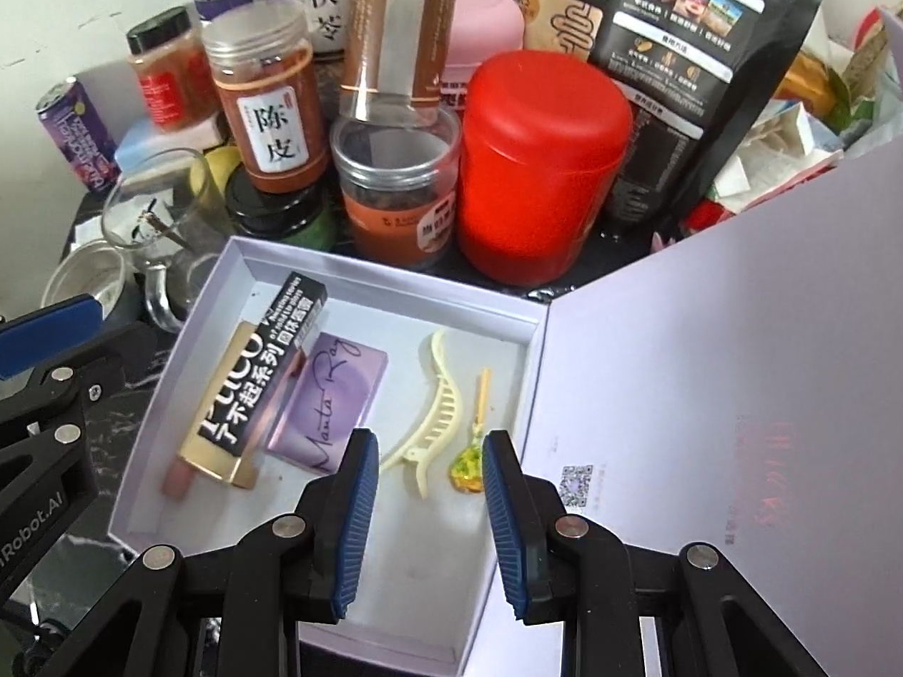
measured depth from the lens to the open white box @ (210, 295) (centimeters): 27.4
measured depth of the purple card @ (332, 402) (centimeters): 27.2
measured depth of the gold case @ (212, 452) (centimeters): 23.4
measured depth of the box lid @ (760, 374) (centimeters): 12.0
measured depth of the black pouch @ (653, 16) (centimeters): 20.2
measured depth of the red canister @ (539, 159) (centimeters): 22.0
